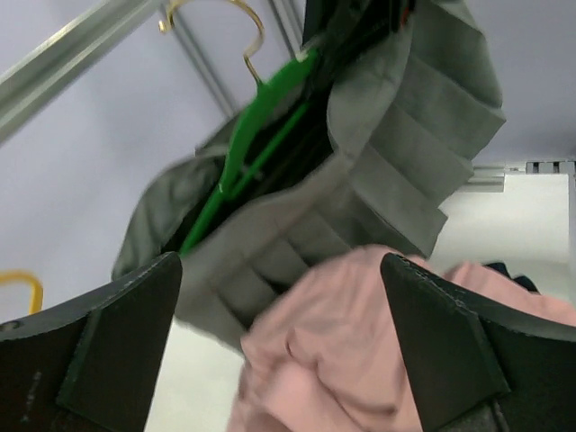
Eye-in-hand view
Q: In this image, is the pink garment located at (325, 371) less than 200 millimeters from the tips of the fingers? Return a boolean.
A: true
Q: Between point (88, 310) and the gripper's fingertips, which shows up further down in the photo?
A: point (88, 310)
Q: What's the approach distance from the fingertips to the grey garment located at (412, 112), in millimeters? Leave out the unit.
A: 273
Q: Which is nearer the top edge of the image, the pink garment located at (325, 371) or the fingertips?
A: the fingertips
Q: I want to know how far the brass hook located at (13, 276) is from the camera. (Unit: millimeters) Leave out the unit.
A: 367
